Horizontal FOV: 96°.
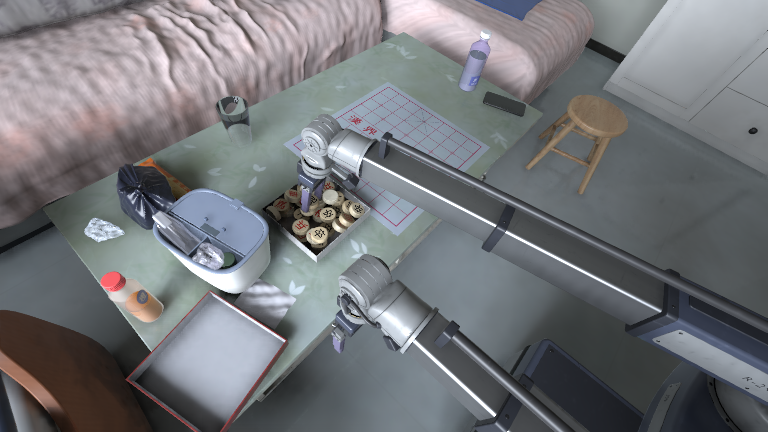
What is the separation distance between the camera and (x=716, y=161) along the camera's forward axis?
76.46 inches

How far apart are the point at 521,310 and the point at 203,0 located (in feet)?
5.438

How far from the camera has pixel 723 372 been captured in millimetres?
508

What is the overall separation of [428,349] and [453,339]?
4.5 centimetres

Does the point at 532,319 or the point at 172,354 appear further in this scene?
the point at 532,319

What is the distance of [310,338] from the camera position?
0.718 metres

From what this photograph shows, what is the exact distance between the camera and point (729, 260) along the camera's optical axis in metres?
1.547

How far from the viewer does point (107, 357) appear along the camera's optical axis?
98.3 cm

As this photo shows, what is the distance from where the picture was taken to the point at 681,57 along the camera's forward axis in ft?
6.115

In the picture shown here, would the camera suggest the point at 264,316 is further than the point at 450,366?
Yes

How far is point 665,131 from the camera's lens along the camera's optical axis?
204.2cm

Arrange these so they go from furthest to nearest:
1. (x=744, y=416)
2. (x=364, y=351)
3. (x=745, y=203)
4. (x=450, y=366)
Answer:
(x=745, y=203) > (x=364, y=351) > (x=744, y=416) > (x=450, y=366)

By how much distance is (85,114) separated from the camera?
39.72 inches

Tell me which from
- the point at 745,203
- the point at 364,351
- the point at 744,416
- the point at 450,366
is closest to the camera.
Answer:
the point at 450,366

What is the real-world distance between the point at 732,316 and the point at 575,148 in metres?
1.534

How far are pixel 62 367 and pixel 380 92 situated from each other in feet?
3.634

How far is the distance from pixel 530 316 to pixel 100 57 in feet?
5.470

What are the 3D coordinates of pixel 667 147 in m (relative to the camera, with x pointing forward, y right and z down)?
(1.957, 1.594, -0.385)

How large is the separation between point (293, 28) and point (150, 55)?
20.71 inches

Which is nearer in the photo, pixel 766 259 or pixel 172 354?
pixel 172 354

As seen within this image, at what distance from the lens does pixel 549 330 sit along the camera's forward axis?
1252mm

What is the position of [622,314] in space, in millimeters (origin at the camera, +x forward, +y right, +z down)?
(541, 371, 153)

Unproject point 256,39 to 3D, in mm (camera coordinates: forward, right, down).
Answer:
(1305, -478, -662)
